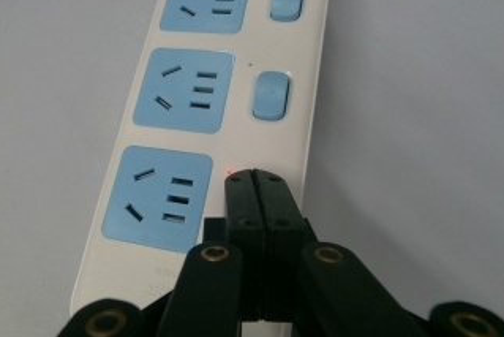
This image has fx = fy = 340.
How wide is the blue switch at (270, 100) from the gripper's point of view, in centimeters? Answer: Roughly 1.1 centimeters.
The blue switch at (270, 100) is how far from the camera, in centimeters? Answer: Roughly 12.0 centimeters.
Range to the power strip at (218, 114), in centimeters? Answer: Roughly 12.3 centimeters.
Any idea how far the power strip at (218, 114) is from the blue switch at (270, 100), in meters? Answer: Roughly 0.019 meters.
